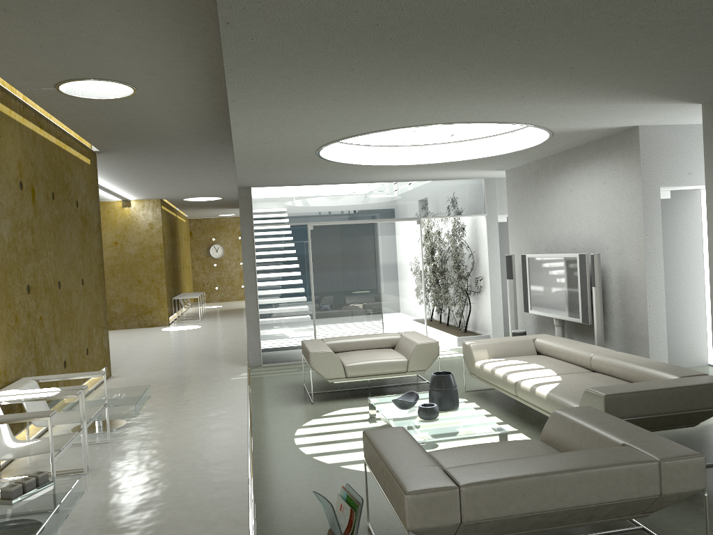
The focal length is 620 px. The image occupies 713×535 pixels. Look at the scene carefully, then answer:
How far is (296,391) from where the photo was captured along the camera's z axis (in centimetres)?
743

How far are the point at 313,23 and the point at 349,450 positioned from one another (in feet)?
11.3

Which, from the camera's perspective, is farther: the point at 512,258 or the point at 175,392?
the point at 512,258

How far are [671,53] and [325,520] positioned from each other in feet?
11.5

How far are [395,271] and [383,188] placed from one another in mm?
1309

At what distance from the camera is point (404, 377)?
309 inches

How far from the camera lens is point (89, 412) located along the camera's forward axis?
211 inches

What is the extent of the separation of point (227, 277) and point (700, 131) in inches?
782

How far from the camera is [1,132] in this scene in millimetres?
5511

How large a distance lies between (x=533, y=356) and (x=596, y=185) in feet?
6.62

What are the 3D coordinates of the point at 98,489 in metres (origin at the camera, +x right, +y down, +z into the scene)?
(-1.89, 1.63, 4.53)

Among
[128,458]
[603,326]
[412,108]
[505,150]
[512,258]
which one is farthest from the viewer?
[512,258]

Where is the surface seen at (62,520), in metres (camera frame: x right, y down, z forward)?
(-1.68, 1.45, 3.53)

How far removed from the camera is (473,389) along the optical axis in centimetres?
697

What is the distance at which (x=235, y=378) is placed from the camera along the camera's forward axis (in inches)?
332

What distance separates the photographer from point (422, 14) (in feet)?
9.36

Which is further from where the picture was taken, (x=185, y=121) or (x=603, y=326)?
(x=185, y=121)

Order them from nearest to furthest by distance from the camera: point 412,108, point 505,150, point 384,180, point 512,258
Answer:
point 412,108 → point 505,150 → point 512,258 → point 384,180

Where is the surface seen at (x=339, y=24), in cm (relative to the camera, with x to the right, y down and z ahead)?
(-8, -114, 290)

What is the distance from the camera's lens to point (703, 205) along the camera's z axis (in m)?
6.35

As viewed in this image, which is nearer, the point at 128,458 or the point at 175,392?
the point at 128,458

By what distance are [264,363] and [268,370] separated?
1.69ft

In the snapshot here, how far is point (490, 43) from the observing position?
10.9ft
